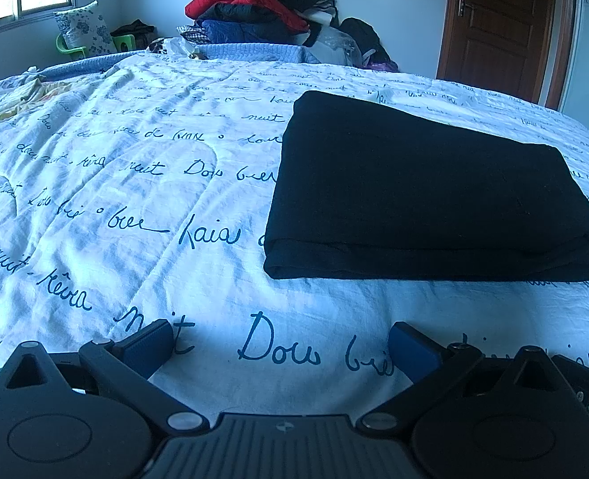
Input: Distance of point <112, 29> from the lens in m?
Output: 2.058
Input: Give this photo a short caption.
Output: Gripper facing folded cloth on a bed
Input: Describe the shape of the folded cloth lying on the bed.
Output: Roughly rectangular
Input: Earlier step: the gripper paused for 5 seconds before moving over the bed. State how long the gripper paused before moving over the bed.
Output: The gripper paused for 5 seconds.
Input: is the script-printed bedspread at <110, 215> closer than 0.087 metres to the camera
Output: no
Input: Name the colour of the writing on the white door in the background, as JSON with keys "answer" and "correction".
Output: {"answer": null, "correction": "The door in the background is brown, not white, and no writing is visible on it."}
